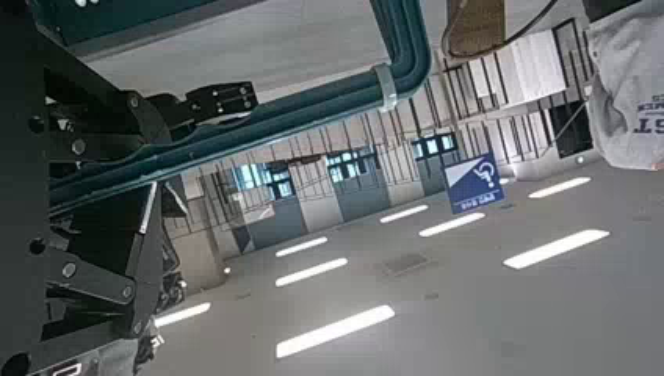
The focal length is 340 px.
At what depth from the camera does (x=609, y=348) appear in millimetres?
2236

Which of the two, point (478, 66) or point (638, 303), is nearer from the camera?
point (638, 303)

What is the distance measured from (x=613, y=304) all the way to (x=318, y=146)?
3.307 metres

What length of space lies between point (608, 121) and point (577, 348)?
1677mm

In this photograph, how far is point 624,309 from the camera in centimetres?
252.2

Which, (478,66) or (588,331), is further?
(478,66)

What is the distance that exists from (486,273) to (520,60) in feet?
9.284

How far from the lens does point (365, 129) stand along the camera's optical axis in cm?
442.9

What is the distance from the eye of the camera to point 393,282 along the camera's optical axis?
404.2 cm

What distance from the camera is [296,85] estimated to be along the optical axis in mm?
3663

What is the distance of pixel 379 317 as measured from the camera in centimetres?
339.1

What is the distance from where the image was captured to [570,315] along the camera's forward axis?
8.618 feet

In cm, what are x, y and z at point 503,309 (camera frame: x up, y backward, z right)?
(-103.0, -295.7, 148.1)

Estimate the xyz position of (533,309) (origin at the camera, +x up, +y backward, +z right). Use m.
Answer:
(-0.985, -2.826, 1.666)

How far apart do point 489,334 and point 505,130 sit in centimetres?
421.2

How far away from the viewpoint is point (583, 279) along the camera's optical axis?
117.70 inches

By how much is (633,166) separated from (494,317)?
183.0 cm

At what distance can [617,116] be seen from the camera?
1.476 m

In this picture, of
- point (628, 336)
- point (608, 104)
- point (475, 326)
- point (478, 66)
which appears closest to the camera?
point (608, 104)

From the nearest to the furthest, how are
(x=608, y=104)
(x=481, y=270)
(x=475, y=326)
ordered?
(x=608, y=104)
(x=475, y=326)
(x=481, y=270)

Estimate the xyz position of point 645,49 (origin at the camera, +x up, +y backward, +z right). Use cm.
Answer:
(56.5, -133.6, 123.0)

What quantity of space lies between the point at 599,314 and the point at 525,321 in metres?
0.508

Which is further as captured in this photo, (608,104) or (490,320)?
(490,320)
